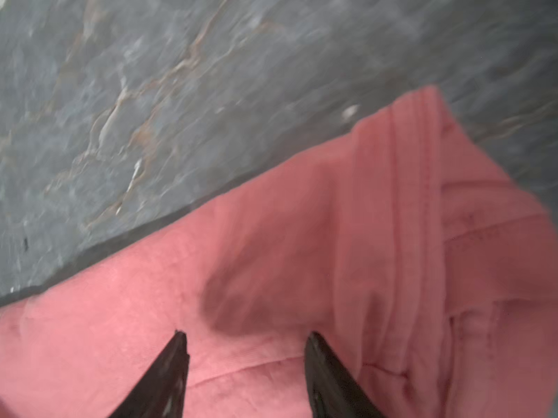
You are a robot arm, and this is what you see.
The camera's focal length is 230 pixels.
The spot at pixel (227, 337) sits eleven centimetres from the camera.
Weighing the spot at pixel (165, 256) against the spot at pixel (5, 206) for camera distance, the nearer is the spot at pixel (165, 256).
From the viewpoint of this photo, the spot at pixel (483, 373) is eight centimetres away.
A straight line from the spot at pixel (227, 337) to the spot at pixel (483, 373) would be nine centimetres long.
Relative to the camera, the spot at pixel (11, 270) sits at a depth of fifteen centimetres.
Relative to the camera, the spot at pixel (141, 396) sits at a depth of six centimetres.
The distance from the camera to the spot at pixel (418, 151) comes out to nine centimetres.
